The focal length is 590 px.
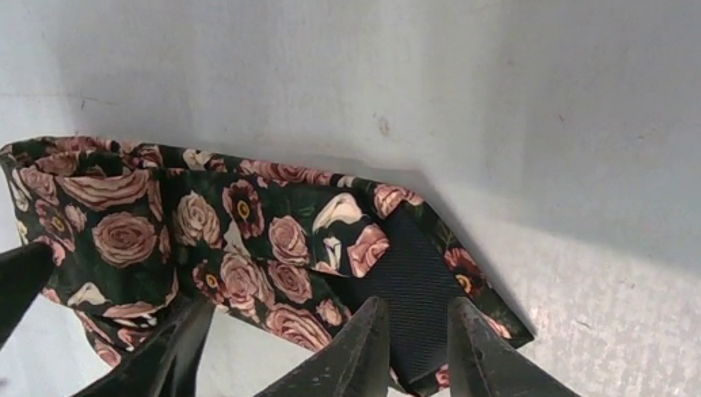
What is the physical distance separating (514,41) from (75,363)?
1.245 feet

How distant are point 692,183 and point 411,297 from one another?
9.2cm

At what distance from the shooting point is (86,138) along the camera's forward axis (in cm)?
29.2

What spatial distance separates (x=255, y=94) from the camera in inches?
8.52

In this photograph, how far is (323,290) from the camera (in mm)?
212

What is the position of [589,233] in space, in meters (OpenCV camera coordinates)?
(0.063, 0.009, 0.148)

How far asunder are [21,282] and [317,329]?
0.11 metres

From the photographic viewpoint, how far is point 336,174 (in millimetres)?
198

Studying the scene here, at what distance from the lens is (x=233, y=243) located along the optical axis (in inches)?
9.18

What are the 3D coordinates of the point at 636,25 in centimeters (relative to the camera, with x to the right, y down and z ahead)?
(6.5, -3.9, 12.8)

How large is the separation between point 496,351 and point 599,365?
0.07 m

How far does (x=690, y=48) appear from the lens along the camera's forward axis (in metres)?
0.12

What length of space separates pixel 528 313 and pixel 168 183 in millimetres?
157

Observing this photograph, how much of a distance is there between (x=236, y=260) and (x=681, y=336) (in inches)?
6.55

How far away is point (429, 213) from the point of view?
178mm

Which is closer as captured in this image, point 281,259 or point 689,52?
point 689,52

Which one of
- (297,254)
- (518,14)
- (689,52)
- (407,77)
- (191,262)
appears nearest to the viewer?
(689,52)

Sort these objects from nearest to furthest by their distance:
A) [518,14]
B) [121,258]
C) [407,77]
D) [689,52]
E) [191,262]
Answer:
1. [689,52]
2. [518,14]
3. [407,77]
4. [121,258]
5. [191,262]

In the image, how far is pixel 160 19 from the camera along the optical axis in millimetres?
240

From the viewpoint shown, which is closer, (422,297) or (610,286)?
(610,286)

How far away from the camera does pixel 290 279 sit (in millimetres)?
221

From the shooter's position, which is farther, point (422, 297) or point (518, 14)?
point (422, 297)

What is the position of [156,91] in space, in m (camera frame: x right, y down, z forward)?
(-0.079, -0.044, 0.256)
